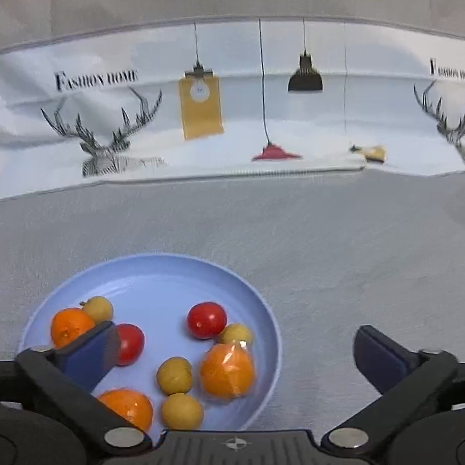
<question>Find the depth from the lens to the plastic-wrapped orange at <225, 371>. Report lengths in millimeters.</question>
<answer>234 millimeters.</answer>
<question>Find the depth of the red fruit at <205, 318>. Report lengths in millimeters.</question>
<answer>279 millimeters.</answer>
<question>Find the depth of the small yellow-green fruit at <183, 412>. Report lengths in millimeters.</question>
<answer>218 millimeters.</answer>
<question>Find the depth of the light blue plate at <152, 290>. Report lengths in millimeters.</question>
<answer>327 millimeters.</answer>
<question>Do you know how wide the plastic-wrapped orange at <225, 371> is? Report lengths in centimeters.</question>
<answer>3.6 centimeters.</answer>
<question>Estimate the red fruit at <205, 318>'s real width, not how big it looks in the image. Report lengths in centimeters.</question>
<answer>3.0 centimeters.</answer>
